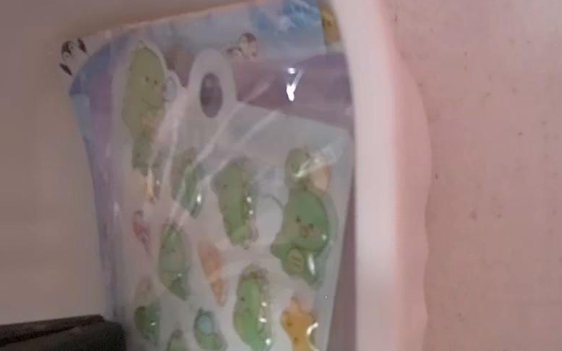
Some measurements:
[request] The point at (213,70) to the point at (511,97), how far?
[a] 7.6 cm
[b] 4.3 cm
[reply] [a] 7.6 cm
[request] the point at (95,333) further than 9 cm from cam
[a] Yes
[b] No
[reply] [a] Yes
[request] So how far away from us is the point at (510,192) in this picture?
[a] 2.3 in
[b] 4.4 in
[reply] [b] 4.4 in
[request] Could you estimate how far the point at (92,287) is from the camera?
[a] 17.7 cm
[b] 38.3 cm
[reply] [a] 17.7 cm
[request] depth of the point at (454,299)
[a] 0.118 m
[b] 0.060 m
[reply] [a] 0.118 m
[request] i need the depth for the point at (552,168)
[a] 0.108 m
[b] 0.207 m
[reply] [a] 0.108 m
